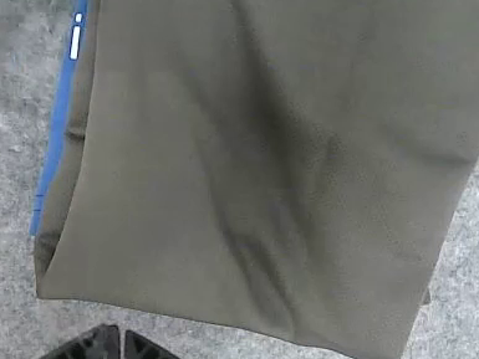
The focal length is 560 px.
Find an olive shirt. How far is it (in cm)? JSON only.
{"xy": [286, 140], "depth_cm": 20.8}
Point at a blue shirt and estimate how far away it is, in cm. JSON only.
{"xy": [61, 126], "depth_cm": 22.8}
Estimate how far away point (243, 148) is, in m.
0.216
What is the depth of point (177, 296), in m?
0.217
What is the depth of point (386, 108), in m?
0.193
